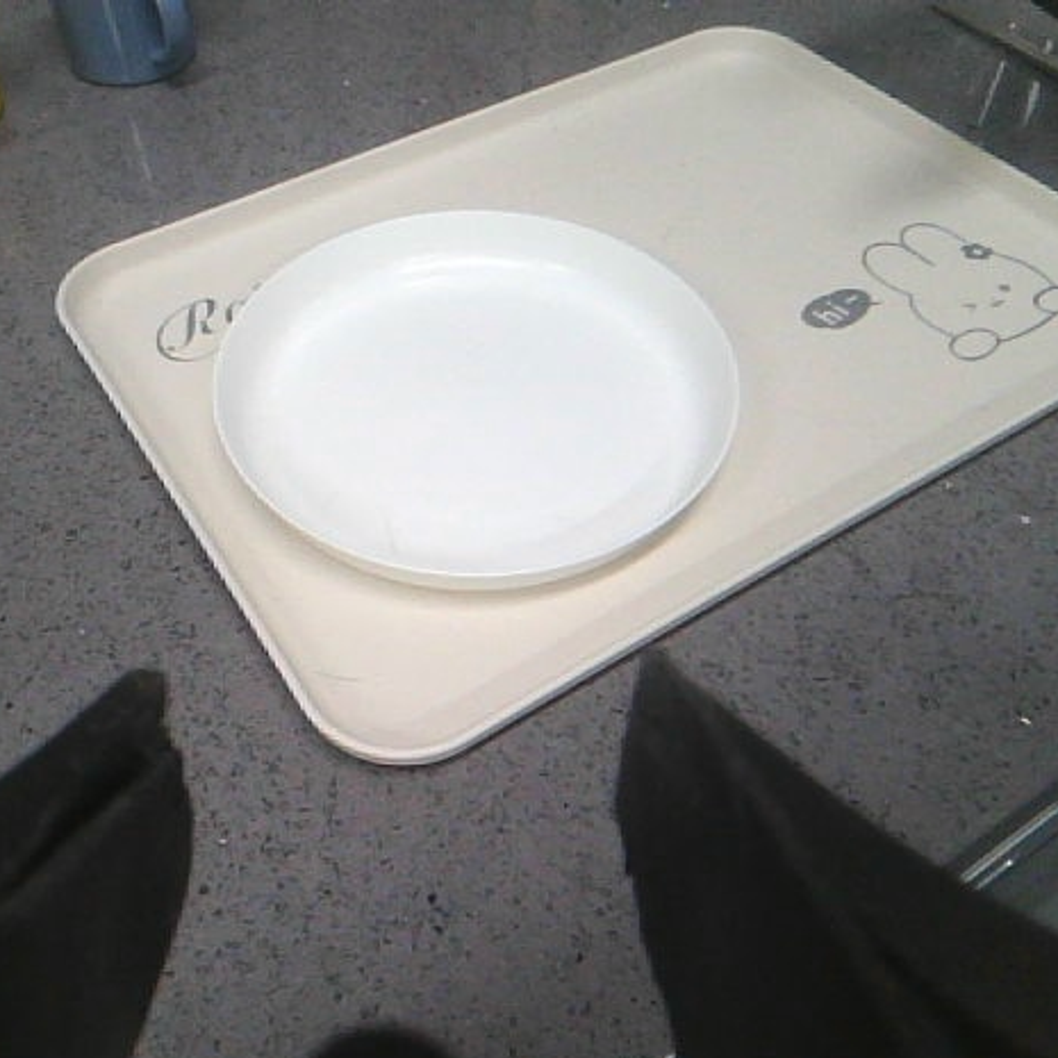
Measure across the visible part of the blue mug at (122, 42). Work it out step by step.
True size ≈ 6.4 cm
Edges: (64, 42), (194, 42)
Apparent size = 194 − 64 = 130 px
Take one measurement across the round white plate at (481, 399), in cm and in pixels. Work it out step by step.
True size ≈ 18.0 cm
Edges: (215, 400), (736, 400)
Apparent size = 736 − 215 = 521 px
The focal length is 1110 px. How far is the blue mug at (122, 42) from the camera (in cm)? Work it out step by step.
Depth = focal length × true size ÷ apparent size = 1110 × 6.4 ÷ 130 = 54.6 cm
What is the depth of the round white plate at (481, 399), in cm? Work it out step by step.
Depth = focal length × true size ÷ apparent size = 1110 × 18.0 ÷ 521 = 38.3 cm
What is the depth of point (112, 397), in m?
0.40
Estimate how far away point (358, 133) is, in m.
0.53
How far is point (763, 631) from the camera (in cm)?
33.8
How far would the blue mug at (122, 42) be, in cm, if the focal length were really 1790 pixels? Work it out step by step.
Depth = focal length × true size ÷ apparent size = 1790 × 6.4 ÷ 130 = 88.1 cm
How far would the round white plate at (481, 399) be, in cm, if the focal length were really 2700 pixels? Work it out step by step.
Depth = focal length × true size ÷ apparent size = 2700 × 18.0 ÷ 521 = 93.3 cm
